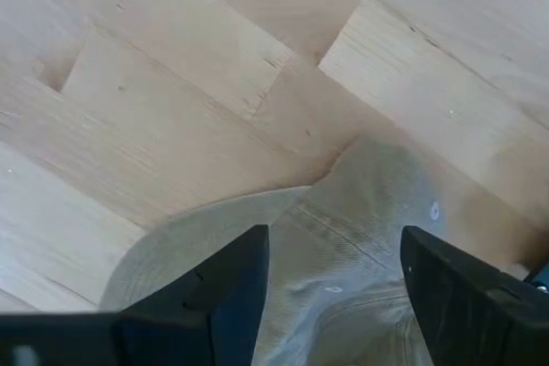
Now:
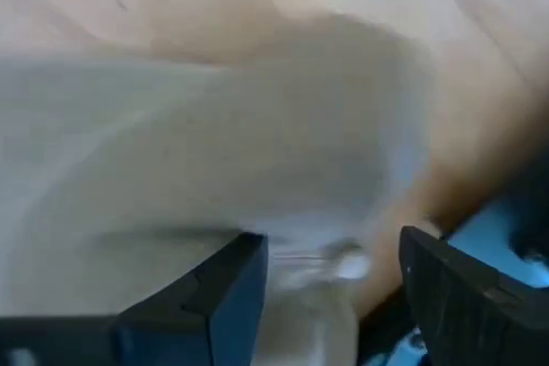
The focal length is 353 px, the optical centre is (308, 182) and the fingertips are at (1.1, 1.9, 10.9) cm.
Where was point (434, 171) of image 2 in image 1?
[516, 225]
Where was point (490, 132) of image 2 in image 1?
out of view
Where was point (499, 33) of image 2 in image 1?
out of view
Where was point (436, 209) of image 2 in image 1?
[523, 254]
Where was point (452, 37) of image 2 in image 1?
[515, 130]
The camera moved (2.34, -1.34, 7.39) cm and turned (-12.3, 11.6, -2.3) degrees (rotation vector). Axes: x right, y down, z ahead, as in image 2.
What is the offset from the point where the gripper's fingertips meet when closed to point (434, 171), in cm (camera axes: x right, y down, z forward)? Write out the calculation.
Match in image 1: (516, 225)
Lens distortion: small
With the camera's turn undone = (516, 225) rotated by (12.3, -11.6, 2.3) degrees = (428, 154)
Disparity in y = 154 − 171 = -17 px
Pixels from centre = 154 − 182 = -28 px
Depth = (focal length × move down − pixels from centre × move ahead) / disparity = (353 × (-1.34) − (-28) × 7.39) / (-17) = (-473.02 − (-206.92)) / (-17) = -266.1 / (-17) = 15.7 cm
Right of the camera = (x − centre x) × depth / focal length = (434 − 308) × 15.7 / 353 = 5.6 cm
Down from the camera = (y − centre y) × depth / focal length = (171 − 182) × 15.7 / 353 = -0.5 cm
From the fingertips = (right, down, depth) − fingertips = (5.6, -0.5, 15.7) − (1.1, 1.9, 10.9) = (4.5, -2.4, 4.8) cm
Is that point where the fingertips would close? no
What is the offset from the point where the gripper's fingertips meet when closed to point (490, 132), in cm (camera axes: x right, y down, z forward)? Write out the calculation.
Match in image 1: out of view, so can't triangulate
Estimated depth ≈ 16.1 cm
Right of the camera = (x − centre x) × depth / focal length = (490 − 308) × 16.1 / 353 = 8.3 cm
Down from the camera = (y − centre y) × depth / focal length = (132 − 182) × 16.1 / 353 = -2.3 cm
From the fingertips = (right, down, depth) − fingertips = (8.3, -2.3, 16.1) − (1.1, 1.9, 10.9) = (7.2, -4.2, 5.2) cm
Is that point where the fingertips would close? no
